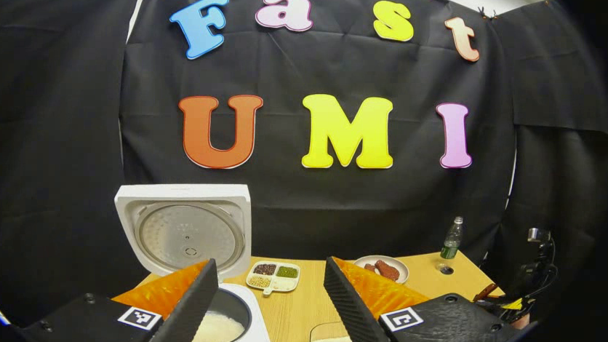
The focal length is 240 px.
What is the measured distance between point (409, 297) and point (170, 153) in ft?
2.828

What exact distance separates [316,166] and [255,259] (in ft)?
1.370

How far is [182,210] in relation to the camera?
1.024ft

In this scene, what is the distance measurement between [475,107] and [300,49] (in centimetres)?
73.7

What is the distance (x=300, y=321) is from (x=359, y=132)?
2.251ft

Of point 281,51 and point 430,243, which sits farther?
point 430,243

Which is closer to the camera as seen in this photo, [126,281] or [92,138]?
[92,138]

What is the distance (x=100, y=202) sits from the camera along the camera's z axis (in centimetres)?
58.8

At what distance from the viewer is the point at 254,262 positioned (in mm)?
699

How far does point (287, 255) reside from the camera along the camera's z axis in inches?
32.90

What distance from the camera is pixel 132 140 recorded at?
69.9cm

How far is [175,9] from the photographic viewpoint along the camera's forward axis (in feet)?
2.083

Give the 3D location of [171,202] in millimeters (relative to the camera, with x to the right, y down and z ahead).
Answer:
(-194, 55, 299)

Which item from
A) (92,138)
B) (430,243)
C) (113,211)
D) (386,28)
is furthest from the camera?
(430,243)

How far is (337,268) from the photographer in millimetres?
132

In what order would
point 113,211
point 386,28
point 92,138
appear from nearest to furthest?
point 92,138 → point 113,211 → point 386,28

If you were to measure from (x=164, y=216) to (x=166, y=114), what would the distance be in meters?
0.601

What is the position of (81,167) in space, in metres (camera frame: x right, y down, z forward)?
(-0.742, -0.003, 0.508)

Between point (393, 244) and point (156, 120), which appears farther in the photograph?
point (393, 244)

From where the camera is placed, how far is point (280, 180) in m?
0.802

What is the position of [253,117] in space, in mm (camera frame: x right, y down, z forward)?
(-172, -209, 765)

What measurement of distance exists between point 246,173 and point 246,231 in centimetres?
45.6

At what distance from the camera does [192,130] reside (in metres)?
0.751
